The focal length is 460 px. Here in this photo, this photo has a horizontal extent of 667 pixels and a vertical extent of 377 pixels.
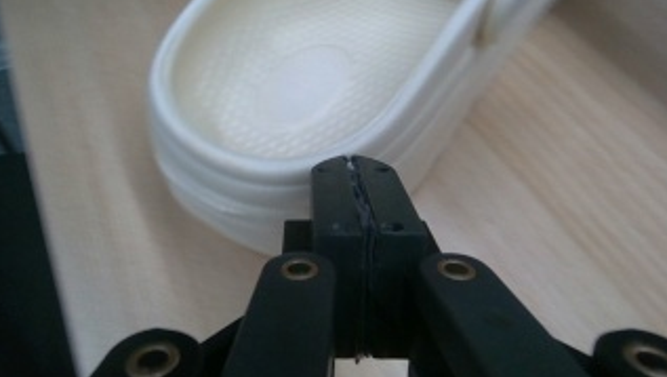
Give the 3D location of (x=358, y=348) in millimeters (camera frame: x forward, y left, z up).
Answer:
(83, -4, -28)

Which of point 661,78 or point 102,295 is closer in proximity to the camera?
point 102,295

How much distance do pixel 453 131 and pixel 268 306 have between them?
5.13 inches

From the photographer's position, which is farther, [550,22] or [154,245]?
[550,22]

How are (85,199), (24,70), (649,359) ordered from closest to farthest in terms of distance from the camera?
(649,359) < (85,199) < (24,70)

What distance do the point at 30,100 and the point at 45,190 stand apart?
46mm

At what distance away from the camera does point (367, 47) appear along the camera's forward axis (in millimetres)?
194

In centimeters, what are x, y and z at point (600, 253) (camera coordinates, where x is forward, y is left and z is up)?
(15.6, -8.8, -2.1)

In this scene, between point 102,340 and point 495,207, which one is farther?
point 495,207

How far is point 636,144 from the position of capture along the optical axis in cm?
17.7

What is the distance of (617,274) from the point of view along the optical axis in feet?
0.499

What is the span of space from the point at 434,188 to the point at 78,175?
12.9cm

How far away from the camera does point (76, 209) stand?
0.511 ft

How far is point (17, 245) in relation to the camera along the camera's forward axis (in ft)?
0.722

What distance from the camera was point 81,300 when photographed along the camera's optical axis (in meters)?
0.141

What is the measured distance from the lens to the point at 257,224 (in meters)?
0.141

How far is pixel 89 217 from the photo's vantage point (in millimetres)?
154

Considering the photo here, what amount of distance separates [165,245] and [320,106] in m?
0.077

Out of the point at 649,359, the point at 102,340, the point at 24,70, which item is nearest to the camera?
the point at 649,359

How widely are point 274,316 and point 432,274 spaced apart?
0.98 inches

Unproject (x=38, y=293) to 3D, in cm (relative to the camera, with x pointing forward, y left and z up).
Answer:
(20.6, 13.7, -4.9)

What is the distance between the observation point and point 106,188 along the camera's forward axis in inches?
6.29

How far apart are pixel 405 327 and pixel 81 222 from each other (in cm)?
12.4
